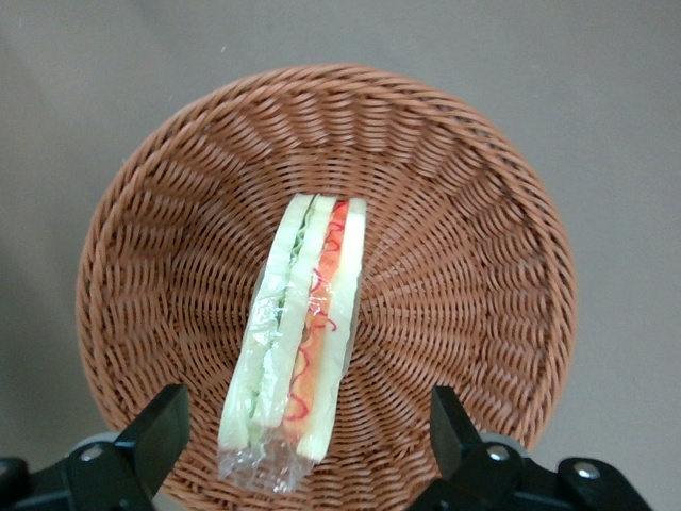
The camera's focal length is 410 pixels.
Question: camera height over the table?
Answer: 28.9 cm

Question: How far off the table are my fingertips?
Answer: 13.3 cm

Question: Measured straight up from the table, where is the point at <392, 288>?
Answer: 1.6 cm

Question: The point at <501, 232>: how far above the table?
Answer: 3.2 cm

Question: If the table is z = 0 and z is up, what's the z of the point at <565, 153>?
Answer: 0.0 cm

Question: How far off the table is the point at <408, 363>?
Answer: 1.6 cm

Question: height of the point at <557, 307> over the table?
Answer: 6.0 cm

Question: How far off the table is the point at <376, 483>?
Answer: 3.2 cm

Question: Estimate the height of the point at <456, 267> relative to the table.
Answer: 1.5 cm

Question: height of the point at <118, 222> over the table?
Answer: 5.2 cm

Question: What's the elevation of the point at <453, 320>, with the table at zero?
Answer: 1.7 cm

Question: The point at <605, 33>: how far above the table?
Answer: 0.0 cm

